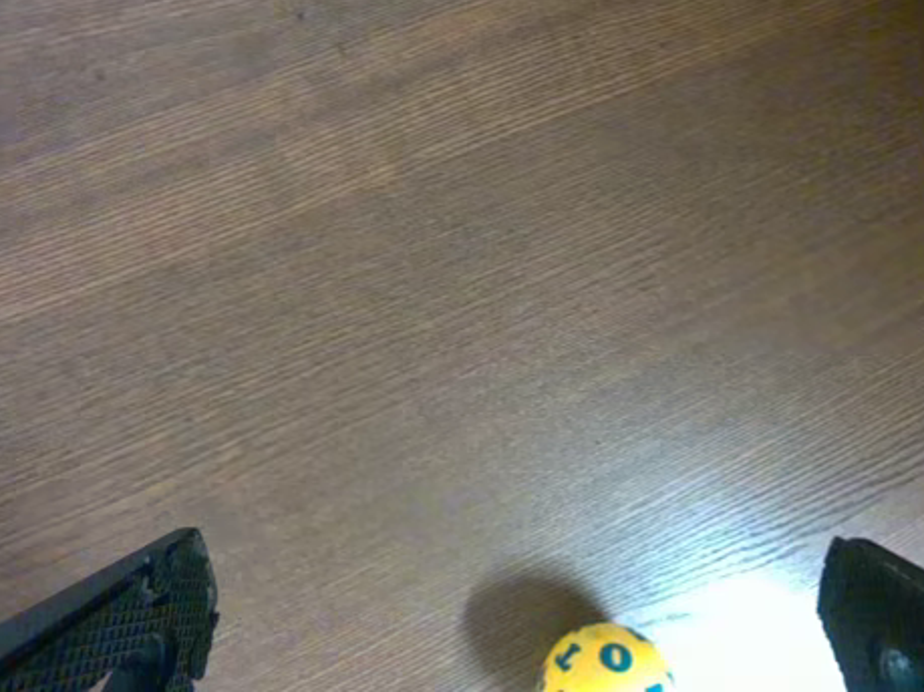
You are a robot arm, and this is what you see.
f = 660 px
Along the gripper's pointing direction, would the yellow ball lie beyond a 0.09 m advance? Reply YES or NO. YES
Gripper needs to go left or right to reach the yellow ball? right
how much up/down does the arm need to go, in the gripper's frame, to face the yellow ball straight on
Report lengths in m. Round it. 0.19 down
